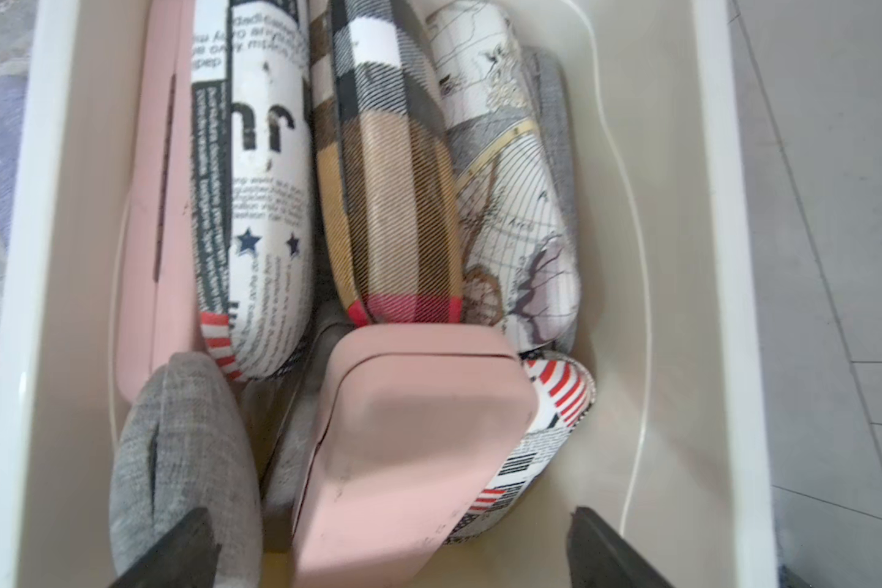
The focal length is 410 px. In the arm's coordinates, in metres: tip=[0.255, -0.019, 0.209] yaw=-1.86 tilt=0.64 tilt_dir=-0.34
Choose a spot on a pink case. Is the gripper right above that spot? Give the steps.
Pink case: pixel (429, 400)
Going straight down, the gripper lands at: (381, 476)
Error right in the picture ≈ 0.014 m
Error up in the picture ≈ 0.024 m
Picture right, in the arm's axes = (cos(yaw), sin(yaw)) = (cos(-1.86), sin(-1.86)) = (-0.285, -0.958)
Picture up, in the arm's axes = (-sin(yaw), cos(yaw)) = (0.958, -0.285)
Move = error right × picture right + error up × picture up = 0.014 × (-0.285, -0.958) + 0.024 × (0.958, -0.285) = (0.019, -0.020) m
Target = tip + move = (0.255, -0.019) + (0.019, -0.020) = (0.274, -0.039) m
Length of the move = √(0.019² + (-0.020)²) = 0.028 m
Lined up (within 0.02 m)? 0.028 ≥ 0.02, so no
